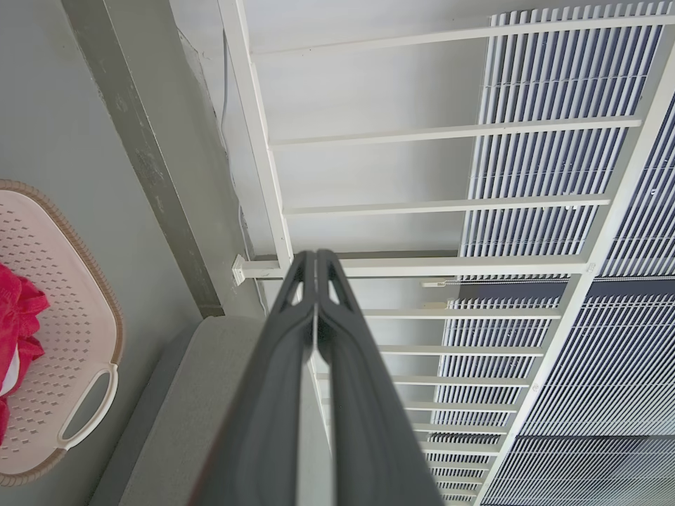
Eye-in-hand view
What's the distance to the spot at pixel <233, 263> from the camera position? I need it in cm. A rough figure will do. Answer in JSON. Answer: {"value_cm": 102}
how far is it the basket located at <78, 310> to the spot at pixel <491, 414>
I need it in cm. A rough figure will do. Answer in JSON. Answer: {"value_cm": 151}
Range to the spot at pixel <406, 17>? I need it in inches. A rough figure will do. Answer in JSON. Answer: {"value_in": 32}
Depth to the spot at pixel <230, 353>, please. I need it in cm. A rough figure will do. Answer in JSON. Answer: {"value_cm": 67}
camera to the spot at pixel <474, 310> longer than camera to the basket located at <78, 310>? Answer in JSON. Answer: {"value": true}
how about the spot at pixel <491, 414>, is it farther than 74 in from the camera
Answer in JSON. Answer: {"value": false}
